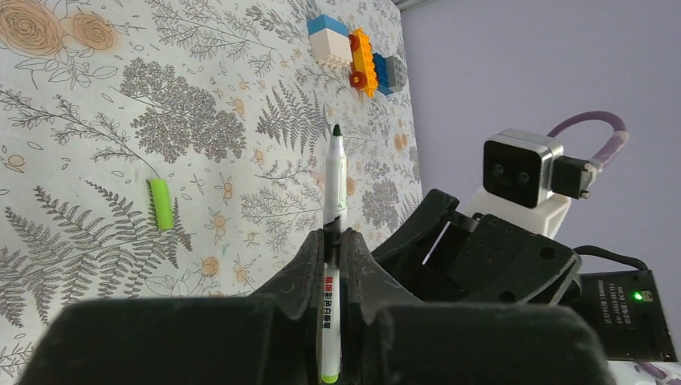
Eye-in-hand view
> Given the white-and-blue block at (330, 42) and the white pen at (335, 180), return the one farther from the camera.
The white-and-blue block
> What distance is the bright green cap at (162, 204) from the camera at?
28.4cm
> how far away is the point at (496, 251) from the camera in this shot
19.7cm
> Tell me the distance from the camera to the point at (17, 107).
21.9cm
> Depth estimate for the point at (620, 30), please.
65.1cm
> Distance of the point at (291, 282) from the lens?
8.6cm
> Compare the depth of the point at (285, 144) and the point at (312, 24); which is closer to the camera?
The point at (285, 144)
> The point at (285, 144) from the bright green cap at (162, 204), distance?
18.4cm
